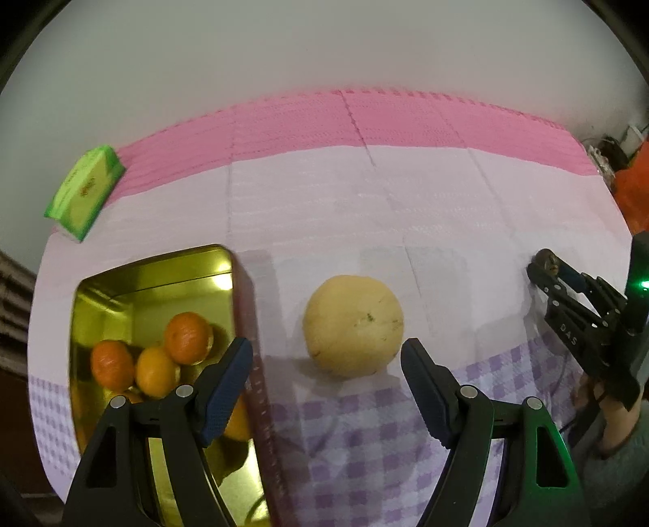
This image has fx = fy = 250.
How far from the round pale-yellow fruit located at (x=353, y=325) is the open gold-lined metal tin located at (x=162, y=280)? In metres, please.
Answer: 0.160m.
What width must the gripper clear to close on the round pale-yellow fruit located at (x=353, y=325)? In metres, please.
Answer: 0.060m.
